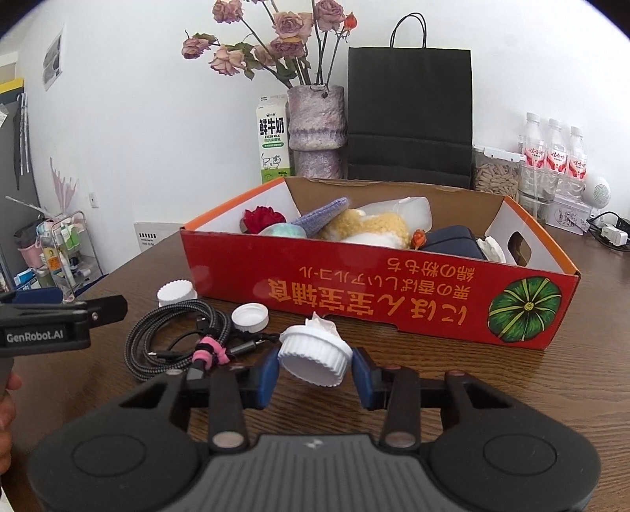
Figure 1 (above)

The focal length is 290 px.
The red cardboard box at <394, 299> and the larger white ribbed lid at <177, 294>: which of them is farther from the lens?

larger white ribbed lid

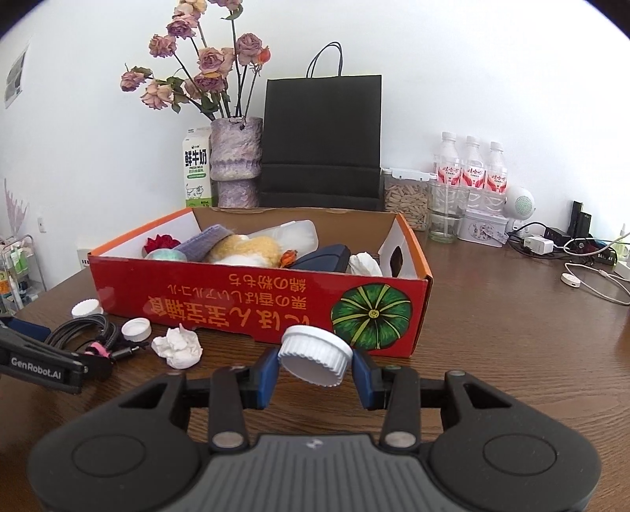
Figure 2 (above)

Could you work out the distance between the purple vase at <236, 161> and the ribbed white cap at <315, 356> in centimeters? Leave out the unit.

58.6

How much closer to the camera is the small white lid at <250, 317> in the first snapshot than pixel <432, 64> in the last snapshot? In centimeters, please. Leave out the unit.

27.9

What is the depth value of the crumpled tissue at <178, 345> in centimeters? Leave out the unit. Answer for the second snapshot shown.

20.6

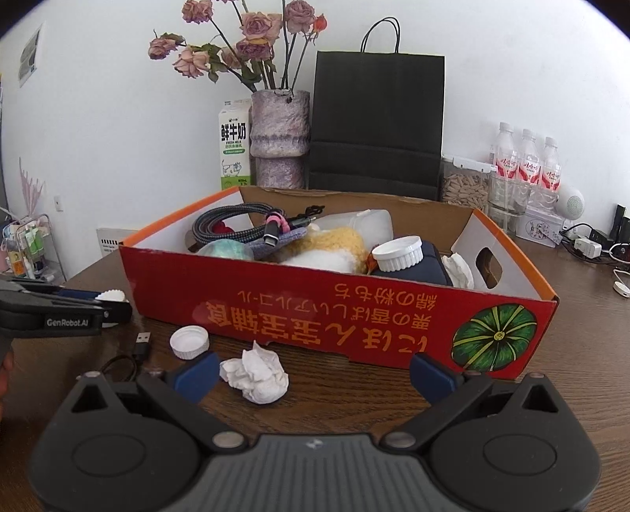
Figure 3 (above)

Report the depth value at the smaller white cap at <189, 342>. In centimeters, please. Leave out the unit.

19.9

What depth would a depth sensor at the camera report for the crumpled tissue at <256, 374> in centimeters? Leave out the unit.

16.5

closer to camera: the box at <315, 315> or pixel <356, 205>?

box at <315, 315>

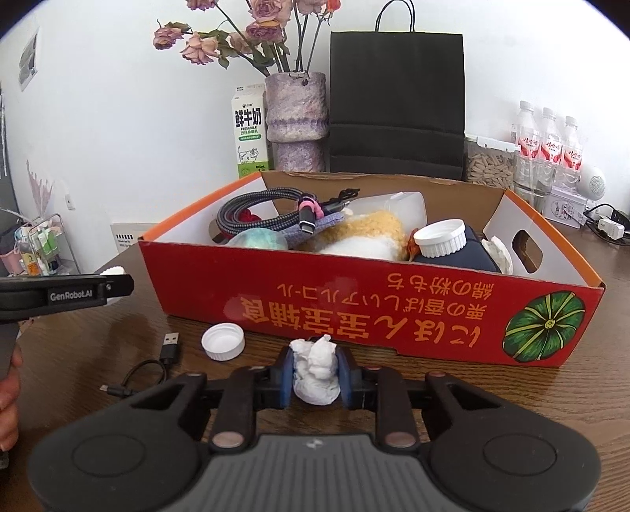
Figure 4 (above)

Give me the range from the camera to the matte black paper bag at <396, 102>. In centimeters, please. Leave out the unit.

44.4

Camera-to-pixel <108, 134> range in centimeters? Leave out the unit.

78.7

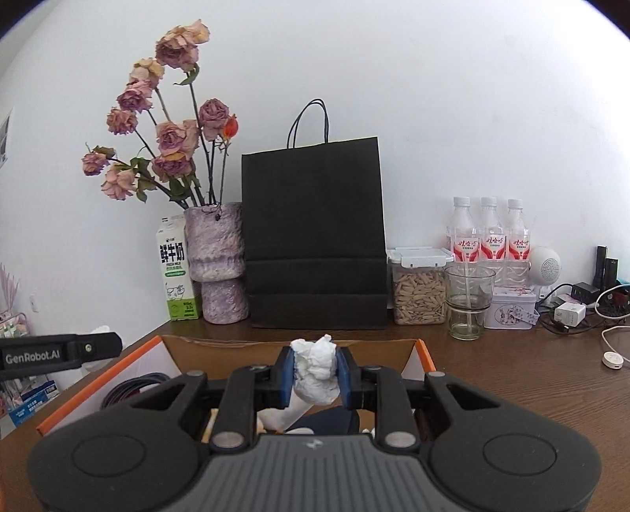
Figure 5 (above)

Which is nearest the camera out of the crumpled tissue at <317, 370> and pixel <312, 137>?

crumpled tissue at <317, 370>

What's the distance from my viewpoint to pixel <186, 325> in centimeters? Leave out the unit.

58.8

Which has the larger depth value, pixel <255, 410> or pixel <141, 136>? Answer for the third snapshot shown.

pixel <141, 136>

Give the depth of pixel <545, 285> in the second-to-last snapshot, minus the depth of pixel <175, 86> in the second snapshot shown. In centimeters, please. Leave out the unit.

-38.0

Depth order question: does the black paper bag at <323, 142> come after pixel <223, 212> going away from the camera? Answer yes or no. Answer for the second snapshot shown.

yes

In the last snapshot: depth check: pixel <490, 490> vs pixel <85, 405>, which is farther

pixel <85, 405>

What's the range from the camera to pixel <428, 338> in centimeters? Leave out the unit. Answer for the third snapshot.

17.2

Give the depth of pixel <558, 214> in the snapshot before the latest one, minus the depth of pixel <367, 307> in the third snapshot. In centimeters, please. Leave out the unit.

24.1

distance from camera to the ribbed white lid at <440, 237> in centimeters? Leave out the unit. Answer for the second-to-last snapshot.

19.4

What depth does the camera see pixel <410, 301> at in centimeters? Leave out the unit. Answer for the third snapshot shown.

16.1

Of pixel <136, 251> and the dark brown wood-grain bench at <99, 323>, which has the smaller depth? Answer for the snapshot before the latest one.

dark brown wood-grain bench at <99, 323>

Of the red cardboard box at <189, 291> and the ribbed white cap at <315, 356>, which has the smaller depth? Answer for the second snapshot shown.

ribbed white cap

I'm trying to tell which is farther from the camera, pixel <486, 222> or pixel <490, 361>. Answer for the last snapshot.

pixel <486, 222>

